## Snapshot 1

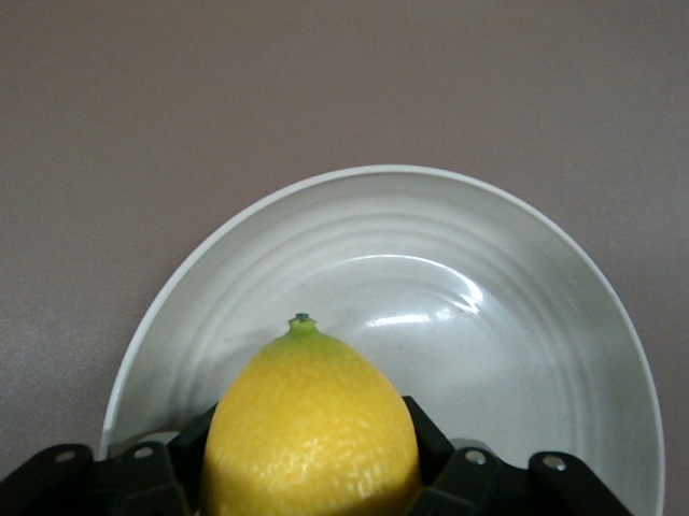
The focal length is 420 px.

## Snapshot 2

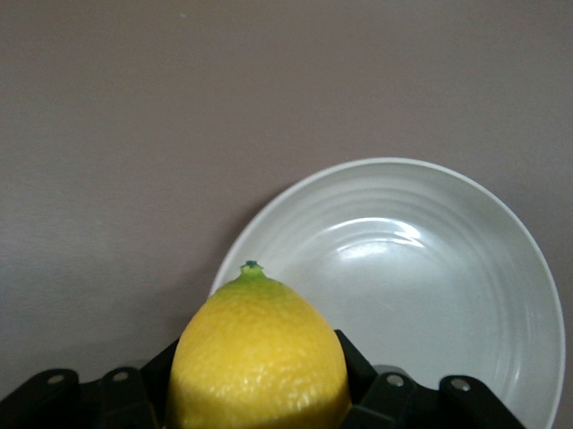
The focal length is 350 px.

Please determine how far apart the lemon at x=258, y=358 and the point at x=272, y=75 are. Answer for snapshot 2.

They're about 16.1 cm apart.

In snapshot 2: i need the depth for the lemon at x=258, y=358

Roughly 9.7 cm from the viewpoint.

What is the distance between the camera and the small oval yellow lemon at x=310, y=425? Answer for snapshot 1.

9.6 cm from the camera.

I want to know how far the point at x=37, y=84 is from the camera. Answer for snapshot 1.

The depth is 15.7 cm.

